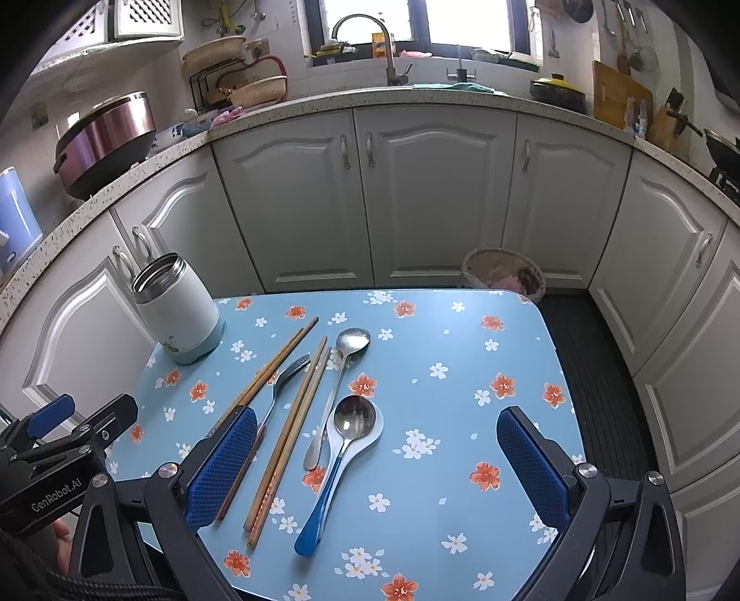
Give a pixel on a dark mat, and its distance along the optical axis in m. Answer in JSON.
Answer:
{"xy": [596, 370], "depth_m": 0.766}

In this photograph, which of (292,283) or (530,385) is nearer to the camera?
(530,385)

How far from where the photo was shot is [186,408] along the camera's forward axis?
29.5 centimetres

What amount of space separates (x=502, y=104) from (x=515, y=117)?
6.4 cm

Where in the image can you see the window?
(467, 23)

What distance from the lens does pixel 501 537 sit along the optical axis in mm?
179

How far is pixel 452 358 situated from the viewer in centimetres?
31.4

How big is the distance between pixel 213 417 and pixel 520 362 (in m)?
0.363

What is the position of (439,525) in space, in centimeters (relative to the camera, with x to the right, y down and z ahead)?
(5.7, 16.9, 19.7)

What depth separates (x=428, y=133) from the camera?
2.095 ft

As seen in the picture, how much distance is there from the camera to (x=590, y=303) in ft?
3.177

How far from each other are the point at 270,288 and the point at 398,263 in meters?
0.534

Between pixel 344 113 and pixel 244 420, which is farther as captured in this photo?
pixel 344 113

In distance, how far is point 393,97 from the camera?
1.810 feet

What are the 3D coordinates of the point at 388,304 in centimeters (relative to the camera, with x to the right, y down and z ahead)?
(2.1, -3.2, 38.2)

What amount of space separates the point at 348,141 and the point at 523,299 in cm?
63.7

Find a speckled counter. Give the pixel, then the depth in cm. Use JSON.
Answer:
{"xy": [416, 99], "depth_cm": 55.1}

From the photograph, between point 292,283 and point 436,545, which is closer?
point 436,545

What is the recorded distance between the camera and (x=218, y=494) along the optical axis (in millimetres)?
73

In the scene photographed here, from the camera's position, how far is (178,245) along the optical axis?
604 mm
